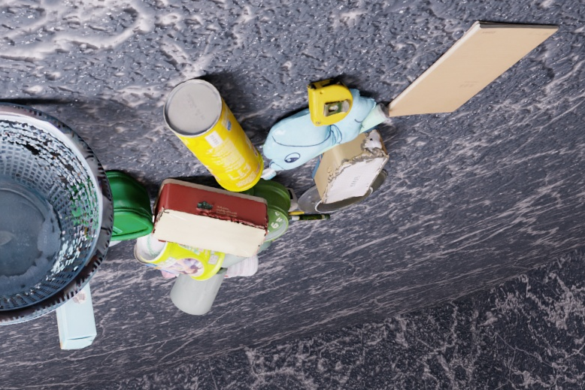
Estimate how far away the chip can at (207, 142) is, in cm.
86.1
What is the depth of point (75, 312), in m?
1.09
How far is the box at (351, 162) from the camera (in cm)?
111.1
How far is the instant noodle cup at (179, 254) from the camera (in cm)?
117.0
